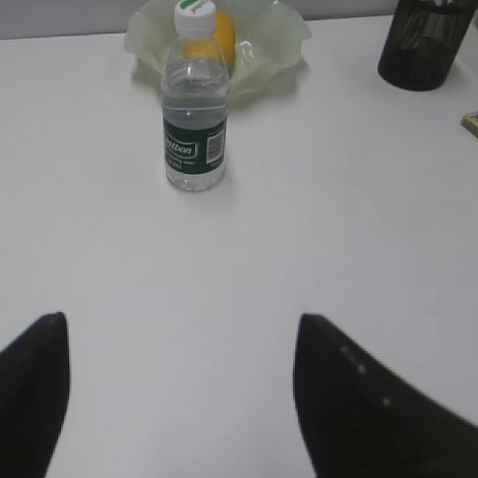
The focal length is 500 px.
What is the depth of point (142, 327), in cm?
38.4
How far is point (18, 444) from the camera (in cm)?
8.8
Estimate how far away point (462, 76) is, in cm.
60.6
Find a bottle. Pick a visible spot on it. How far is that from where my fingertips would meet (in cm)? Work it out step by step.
Where the fingertips would meet: at (180, 363), depth ≈ 12.0 cm
Bottle: at (194, 78), depth ≈ 40.5 cm
Ahead = object depth − fingertip depth = 40.5 − 12.0 = 28.5 cm
Right of the fingertips ≈ 1.8 cm
Down from the fingertips ≈ -14.6 cm
Total distance = √(ahead² + right² + down²) = √(28.5² + 1.8² + (-14.6)²) = 32.1 cm
